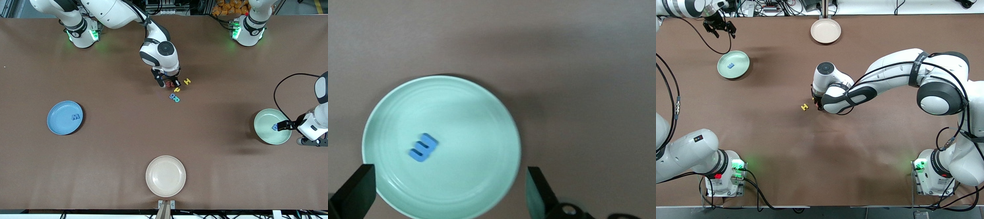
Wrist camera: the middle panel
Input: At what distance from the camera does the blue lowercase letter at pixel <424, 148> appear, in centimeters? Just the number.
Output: 33.9
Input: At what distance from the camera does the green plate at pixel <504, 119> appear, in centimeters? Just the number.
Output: 32.2
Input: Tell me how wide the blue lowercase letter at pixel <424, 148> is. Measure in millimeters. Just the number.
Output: 25
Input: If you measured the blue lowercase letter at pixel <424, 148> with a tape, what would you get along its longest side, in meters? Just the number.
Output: 0.037
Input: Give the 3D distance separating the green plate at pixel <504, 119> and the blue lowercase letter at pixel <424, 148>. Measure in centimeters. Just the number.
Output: 11.3
